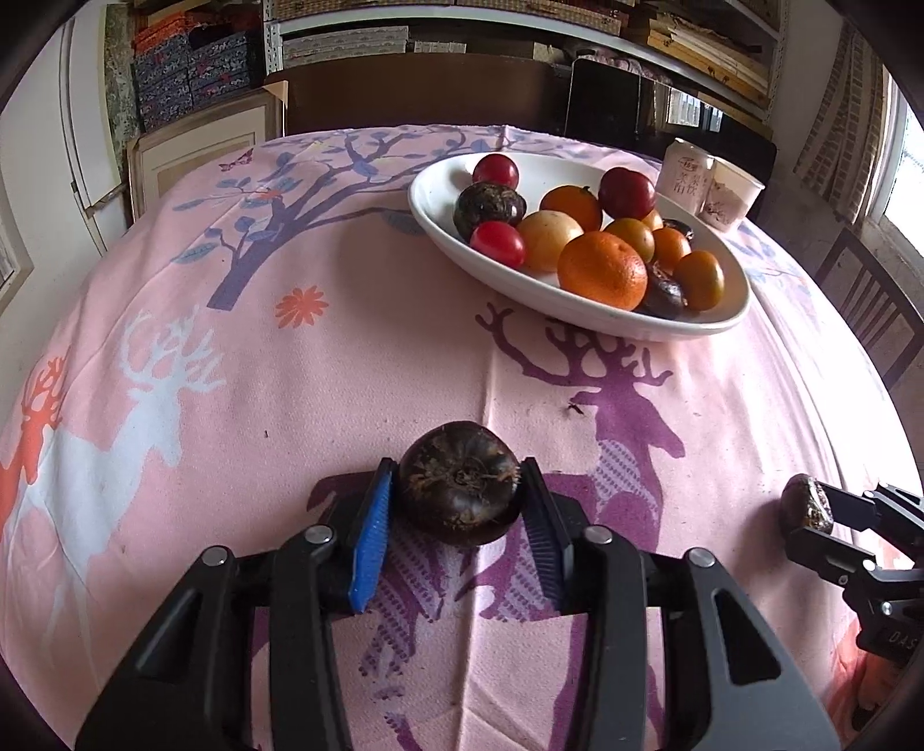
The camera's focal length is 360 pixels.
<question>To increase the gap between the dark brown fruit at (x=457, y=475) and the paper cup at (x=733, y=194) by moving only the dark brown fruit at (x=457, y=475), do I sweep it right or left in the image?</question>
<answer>left</answer>
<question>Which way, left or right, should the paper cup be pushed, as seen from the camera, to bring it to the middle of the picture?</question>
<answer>left</answer>
